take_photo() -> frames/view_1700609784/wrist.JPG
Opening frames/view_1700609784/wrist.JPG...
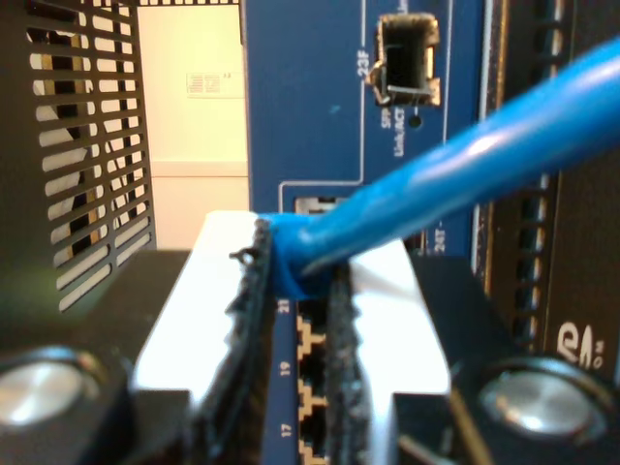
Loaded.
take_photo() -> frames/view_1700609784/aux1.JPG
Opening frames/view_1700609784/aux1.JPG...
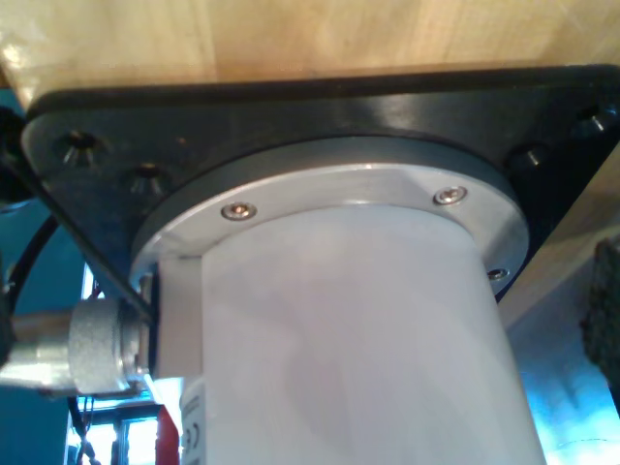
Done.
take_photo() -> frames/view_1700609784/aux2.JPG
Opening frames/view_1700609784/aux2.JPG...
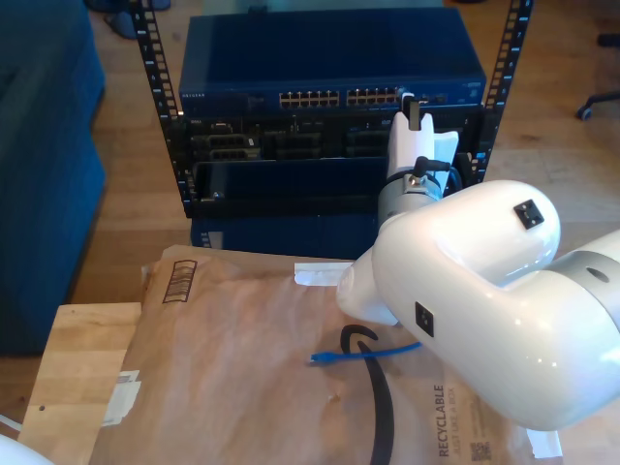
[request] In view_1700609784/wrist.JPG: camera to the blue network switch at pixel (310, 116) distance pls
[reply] 11.6 centimeters or so.
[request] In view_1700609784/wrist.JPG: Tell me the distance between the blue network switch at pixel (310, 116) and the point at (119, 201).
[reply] approx 38.0 centimeters
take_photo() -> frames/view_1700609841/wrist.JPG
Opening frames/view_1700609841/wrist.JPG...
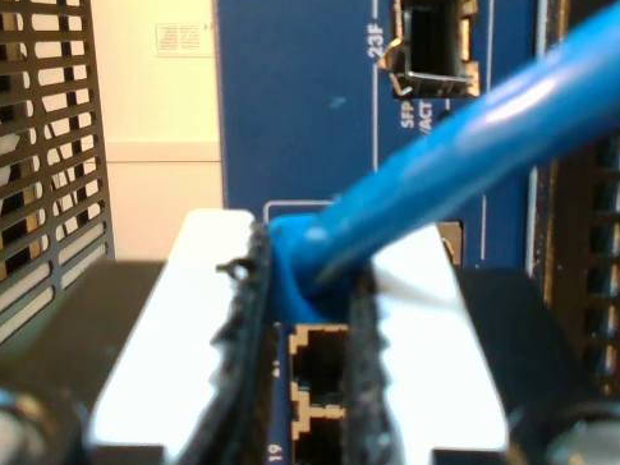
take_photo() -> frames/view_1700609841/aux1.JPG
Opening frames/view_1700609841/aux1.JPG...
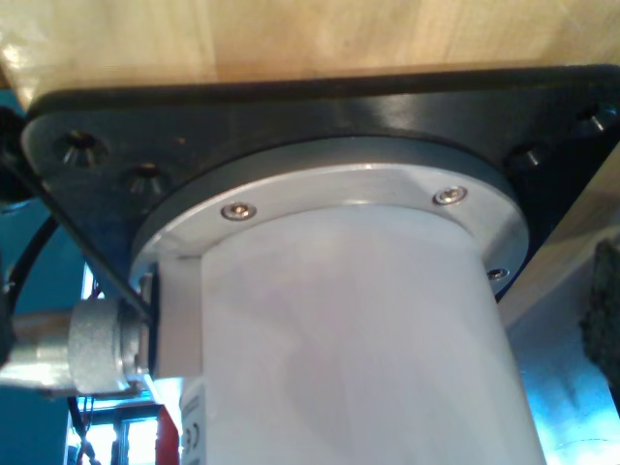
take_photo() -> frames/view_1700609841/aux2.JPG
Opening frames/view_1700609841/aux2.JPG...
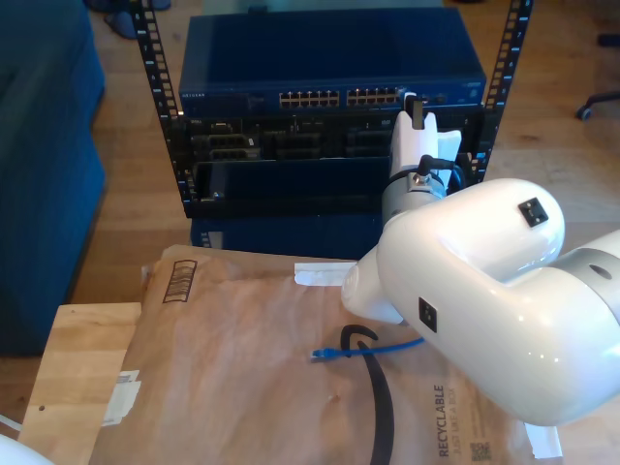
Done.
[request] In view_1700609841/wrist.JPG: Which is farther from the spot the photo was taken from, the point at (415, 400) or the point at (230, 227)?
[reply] The point at (230, 227), I'd say.
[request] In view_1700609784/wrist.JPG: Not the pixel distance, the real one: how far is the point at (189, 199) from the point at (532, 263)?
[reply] roughly 302.7 centimeters
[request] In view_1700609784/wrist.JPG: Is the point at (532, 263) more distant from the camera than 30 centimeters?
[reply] no
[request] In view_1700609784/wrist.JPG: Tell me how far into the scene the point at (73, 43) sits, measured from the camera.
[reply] It's about 38.4 centimeters away.
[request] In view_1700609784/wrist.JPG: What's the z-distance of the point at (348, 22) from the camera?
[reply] Around 11.0 centimeters.
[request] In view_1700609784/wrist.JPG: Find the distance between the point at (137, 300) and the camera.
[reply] The depth is 8.0 centimeters.
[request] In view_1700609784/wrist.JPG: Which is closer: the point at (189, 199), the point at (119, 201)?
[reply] It looks like the point at (119, 201) is nearer.
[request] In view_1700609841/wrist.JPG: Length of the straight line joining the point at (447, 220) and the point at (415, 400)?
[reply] Looks like 5.3 centimeters.
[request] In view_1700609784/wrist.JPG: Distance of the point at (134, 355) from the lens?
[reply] It's 6.8 centimeters away.
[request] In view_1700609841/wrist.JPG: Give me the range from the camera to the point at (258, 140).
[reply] Estimated at 11.4 centimeters.
